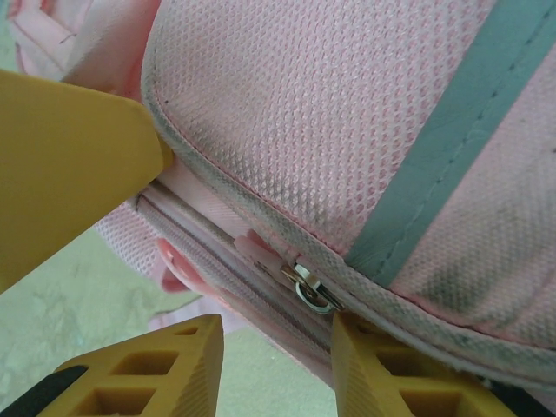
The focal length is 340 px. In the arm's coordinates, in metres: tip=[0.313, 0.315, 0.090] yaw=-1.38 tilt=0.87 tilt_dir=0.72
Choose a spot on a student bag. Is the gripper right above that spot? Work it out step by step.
Student bag: pixel (348, 105)
Where the gripper would land: (286, 328)
Offset right in the picture: about 0.030 m
Offset up in the picture: about 0.049 m
Picture right, in the arm's axes = (cos(yaw), sin(yaw)) = (cos(-1.38), sin(-1.38)) = (0.190, -0.982)
Picture up, in the arm's axes = (-sin(yaw), cos(yaw)) = (0.982, 0.190)
Move = offset right * picture right + offset up * picture up = 0.030 * (0.190, -0.982) + 0.049 * (0.982, 0.190) = (0.054, -0.020) m
New position = tip + move = (0.313, 0.315) + (0.054, -0.020) = (0.367, 0.295) m
Length of the move = sqrt(0.054^2 + (-0.020)^2) = 0.058 m
Lined up (within 0.02 m)? 0.058 >= 0.02, so no
